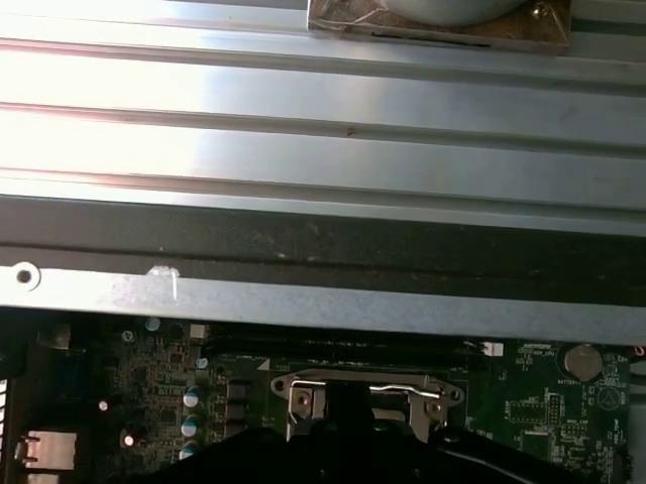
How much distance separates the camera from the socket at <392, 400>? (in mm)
approximately 208 mm
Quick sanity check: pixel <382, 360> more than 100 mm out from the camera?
yes
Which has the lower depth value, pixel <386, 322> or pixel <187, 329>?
pixel <386, 322>
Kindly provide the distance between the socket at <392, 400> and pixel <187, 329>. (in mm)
approximately 113 mm
